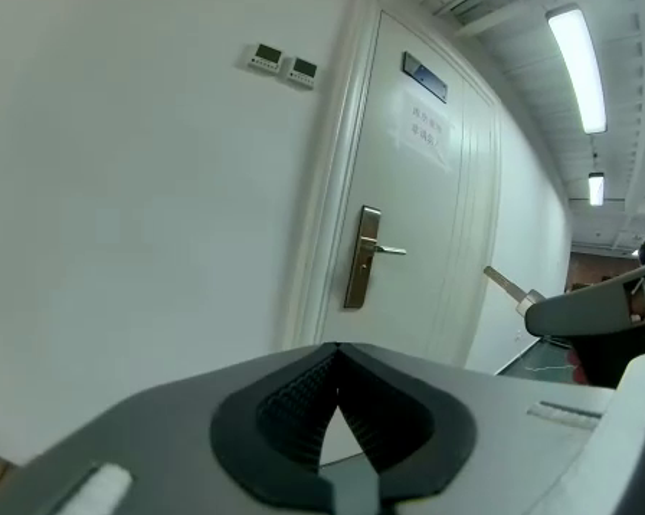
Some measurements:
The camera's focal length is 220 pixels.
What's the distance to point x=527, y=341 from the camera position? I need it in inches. 73.6
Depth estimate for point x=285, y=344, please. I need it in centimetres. 60.8
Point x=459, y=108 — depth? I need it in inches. 31.3
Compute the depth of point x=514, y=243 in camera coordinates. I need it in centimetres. 124.3
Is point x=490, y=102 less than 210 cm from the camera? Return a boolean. true
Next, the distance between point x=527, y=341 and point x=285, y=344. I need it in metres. 2.890
